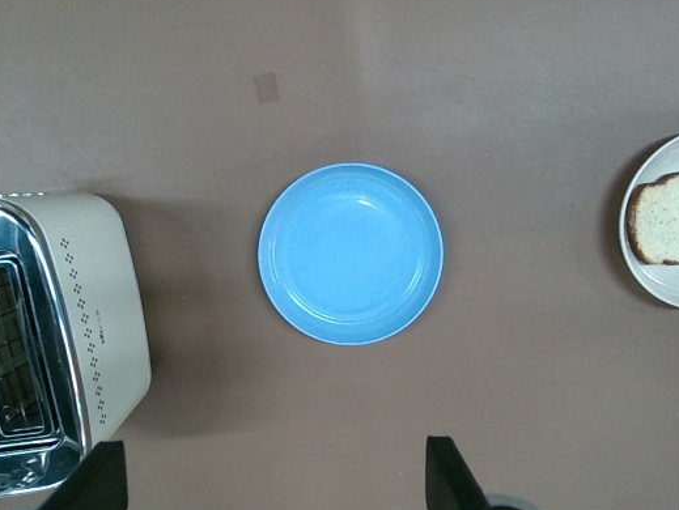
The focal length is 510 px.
Depth of pixel <41, 67> from the viewer? Answer: 52.6 centimeters
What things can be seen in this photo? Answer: A toaster, two plates, bread and black gripper fingers.
Which of the two, pixel <408, 134> or the toaster at <100, 305>, is further from the camera? Answer: pixel <408, 134>
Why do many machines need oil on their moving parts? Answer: Oil reduces friction between the parts, so they wear less and stay cooler.
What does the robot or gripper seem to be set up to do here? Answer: It seems to be set up for making toast, perhaps by moving bread between the plates and the toaster, though no movement is visible yet.
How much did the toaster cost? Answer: I can't tell the toaster's price from a photo.
What's the 3D distance the toaster at <100, 305> to pixel <408, 134>? Answer: 35.7 centimeters
